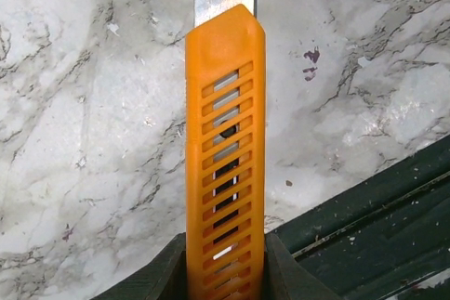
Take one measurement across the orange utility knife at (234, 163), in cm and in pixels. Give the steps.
Actual span ≈ 2.3 cm
Endpoints: (186, 163), (264, 163)
Apparent span = 264 − 186 = 78 px
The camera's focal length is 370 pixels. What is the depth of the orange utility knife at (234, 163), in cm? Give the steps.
Distance = focal length × actual span / apparent span = 370 × 2.3 / 78 = 10.9 cm
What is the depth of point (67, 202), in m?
0.272
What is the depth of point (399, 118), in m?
0.248
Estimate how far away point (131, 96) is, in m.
0.250
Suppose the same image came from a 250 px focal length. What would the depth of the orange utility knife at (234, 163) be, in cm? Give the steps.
Distance = focal length × actual span / apparent span = 250 × 2.3 / 78 = 7.4 cm
